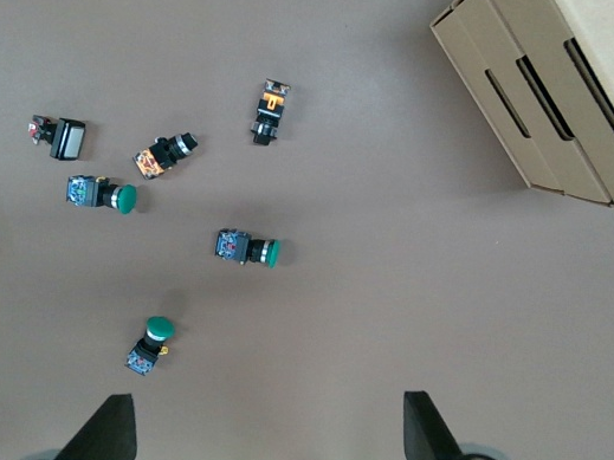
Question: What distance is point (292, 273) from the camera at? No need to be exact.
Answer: 24 inches

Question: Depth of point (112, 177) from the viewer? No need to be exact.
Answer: 23 inches

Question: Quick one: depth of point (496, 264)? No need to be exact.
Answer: 24 inches

